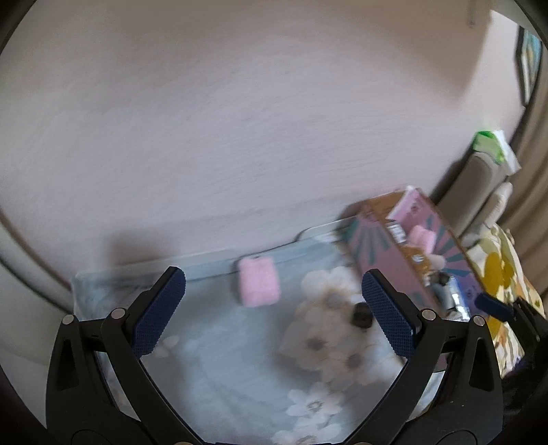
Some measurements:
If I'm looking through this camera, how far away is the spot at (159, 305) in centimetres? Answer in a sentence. Looking through the camera, the spot at (159, 305) is about 7.9 cm away.
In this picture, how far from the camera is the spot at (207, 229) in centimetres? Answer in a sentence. Seen from the camera, the spot at (207, 229) lies at a depth of 23.6 cm.
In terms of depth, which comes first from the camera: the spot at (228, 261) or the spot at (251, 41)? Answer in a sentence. Between the spot at (228, 261) and the spot at (251, 41), the one closer to the camera is the spot at (251, 41).
